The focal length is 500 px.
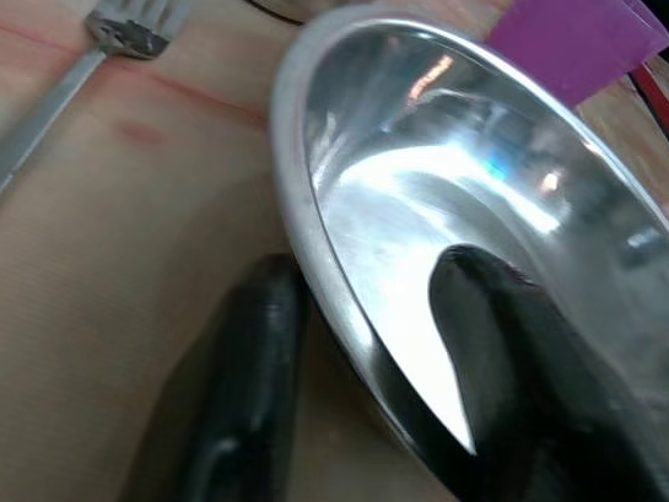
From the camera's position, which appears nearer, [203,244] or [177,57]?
[203,244]

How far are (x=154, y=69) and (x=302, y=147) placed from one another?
0.07 m

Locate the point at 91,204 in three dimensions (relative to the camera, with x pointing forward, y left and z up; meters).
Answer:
(0.110, 0.055, 0.010)

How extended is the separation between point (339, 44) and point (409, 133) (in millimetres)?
48

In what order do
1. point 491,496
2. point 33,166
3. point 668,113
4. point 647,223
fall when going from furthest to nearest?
point 668,113
point 647,223
point 33,166
point 491,496

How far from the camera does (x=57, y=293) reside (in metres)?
0.10

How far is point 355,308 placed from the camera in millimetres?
82

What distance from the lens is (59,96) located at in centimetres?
12.1

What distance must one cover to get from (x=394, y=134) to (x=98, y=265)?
0.11 meters

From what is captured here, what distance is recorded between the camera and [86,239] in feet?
0.34

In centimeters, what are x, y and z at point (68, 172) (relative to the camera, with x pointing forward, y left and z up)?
(11.1, 6.1, 1.8)

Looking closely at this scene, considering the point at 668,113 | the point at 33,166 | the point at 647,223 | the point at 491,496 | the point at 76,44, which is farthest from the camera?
the point at 668,113

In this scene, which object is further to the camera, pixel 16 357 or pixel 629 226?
pixel 629 226

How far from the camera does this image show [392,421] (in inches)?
2.95

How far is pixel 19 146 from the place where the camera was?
108 mm

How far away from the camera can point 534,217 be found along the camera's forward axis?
0.20 m

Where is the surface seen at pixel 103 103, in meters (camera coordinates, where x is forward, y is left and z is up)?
(0.127, 0.060, 0.039)

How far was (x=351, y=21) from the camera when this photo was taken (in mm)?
141

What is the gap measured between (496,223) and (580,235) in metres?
0.04

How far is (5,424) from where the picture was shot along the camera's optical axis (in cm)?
8.2

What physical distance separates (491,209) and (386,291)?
0.239ft

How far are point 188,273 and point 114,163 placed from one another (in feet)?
0.11

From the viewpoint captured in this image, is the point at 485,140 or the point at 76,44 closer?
the point at 76,44
